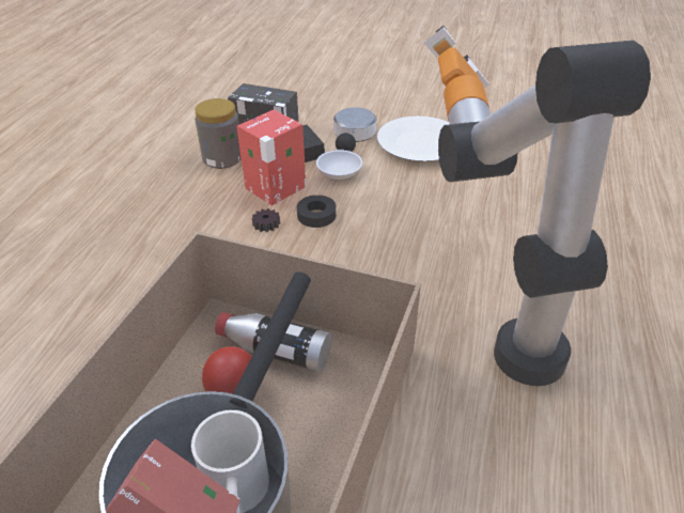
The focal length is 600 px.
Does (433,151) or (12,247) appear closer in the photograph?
(12,247)

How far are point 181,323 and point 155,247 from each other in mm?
203

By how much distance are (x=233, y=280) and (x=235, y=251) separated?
55 mm

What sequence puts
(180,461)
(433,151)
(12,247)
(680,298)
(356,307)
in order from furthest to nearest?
(433,151) > (12,247) > (680,298) > (356,307) > (180,461)

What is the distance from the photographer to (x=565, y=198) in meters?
0.596

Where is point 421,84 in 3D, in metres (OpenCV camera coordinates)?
(0.181, -0.390, 1.369)

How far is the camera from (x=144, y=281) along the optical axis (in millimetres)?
886

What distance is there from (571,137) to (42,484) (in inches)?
24.14

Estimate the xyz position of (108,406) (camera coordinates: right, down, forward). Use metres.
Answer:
(-0.261, 0.168, 0.673)

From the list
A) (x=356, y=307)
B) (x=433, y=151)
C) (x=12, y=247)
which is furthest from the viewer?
(x=433, y=151)

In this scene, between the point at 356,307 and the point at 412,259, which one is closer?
the point at 356,307

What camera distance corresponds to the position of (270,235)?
96.4 cm

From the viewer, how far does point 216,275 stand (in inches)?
32.20

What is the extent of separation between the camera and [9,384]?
2.453ft

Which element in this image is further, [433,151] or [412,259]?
[433,151]

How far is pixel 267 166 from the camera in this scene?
97.2cm

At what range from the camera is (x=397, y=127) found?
1.201 metres

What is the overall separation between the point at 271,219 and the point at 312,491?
1.514ft

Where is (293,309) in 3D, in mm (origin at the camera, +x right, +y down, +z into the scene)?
(-55, 60, 683)

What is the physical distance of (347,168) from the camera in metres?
1.104

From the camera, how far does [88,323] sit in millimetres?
824

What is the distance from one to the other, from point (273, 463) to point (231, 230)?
0.434m

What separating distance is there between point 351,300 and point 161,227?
394 millimetres
